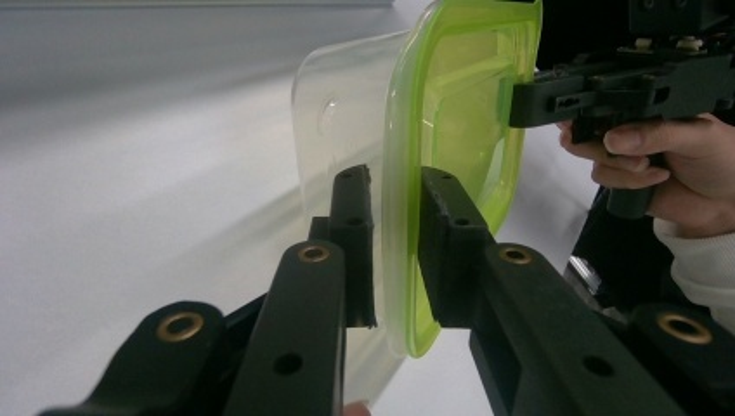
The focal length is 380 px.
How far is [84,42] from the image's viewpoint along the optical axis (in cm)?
15.8

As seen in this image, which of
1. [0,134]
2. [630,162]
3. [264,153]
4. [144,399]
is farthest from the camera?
[630,162]

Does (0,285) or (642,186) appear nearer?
(0,285)

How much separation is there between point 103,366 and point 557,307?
0.126 meters

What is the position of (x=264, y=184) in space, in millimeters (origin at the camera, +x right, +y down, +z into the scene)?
(-49, -11, 177)

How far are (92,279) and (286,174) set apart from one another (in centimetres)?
9.1

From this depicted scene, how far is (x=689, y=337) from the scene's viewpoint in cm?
5.9

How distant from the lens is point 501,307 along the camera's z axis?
68 millimetres

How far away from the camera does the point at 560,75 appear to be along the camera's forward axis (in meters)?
0.203

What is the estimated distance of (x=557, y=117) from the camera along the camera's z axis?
199 mm

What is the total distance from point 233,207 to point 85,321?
65 millimetres

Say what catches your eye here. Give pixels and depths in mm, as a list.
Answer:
- container (468,127): 191 mm

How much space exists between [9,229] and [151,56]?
9.8 cm

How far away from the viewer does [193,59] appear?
0.187 meters

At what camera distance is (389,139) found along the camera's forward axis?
3.88 inches

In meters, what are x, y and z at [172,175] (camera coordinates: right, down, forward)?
(-0.080, -0.013, 0.153)

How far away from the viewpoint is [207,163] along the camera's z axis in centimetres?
16.5

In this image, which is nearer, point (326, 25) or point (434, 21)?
point (434, 21)
